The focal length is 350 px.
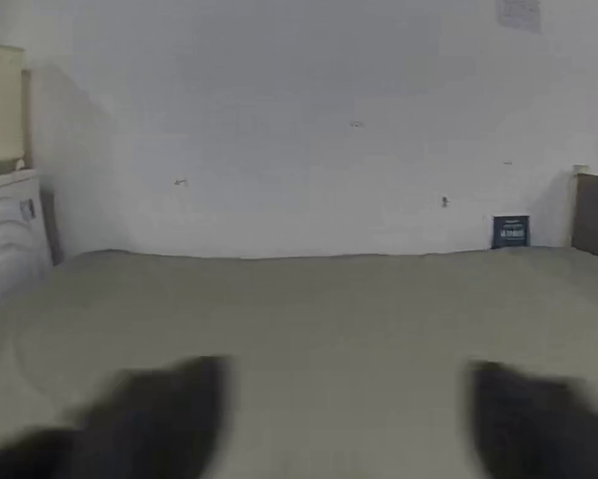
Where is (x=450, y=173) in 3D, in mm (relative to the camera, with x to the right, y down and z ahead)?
(555, -241, 1193)

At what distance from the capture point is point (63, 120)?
1.176 m

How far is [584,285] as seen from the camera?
78.4 centimetres

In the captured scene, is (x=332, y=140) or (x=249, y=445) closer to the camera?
(x=249, y=445)

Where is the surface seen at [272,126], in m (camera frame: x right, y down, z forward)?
(-0.098, -0.385, 1.168)

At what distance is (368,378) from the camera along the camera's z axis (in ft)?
1.892

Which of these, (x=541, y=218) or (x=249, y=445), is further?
(x=541, y=218)

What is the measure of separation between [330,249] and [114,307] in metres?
0.758

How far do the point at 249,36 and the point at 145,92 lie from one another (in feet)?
1.392

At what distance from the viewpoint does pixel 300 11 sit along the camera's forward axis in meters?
1.046

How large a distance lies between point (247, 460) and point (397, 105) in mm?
1132

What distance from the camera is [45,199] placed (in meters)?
1.270

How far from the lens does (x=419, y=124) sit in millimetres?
1149

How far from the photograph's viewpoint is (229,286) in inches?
38.69

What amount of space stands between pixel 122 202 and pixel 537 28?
1.800m

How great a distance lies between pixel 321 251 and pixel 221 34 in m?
0.861

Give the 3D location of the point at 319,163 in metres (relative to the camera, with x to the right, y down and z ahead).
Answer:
(0.070, -0.262, 1.198)

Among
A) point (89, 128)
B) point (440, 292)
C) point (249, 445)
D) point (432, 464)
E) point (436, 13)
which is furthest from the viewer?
point (89, 128)

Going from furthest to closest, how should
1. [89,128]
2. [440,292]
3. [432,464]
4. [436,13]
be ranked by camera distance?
[89,128] → [436,13] → [440,292] → [432,464]

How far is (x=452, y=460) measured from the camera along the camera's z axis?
383 mm

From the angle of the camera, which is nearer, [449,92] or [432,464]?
[432,464]

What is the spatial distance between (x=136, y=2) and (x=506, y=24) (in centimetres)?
143.1

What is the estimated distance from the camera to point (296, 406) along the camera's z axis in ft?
1.694
